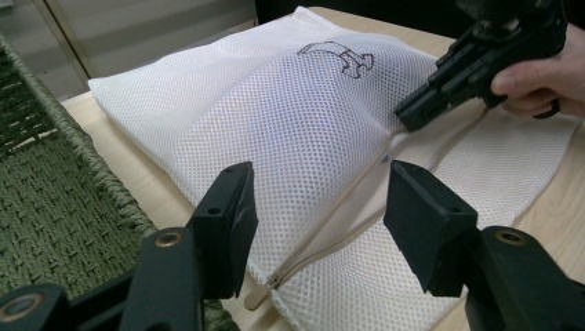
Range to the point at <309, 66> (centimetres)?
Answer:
27.9 centimetres
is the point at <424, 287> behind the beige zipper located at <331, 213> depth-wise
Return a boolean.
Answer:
False
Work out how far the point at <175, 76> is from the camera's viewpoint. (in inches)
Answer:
16.7 inches
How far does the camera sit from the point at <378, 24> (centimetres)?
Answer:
54.8 centimetres
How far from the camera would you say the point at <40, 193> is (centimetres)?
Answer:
27.0 centimetres
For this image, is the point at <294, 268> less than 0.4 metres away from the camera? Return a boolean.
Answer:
True
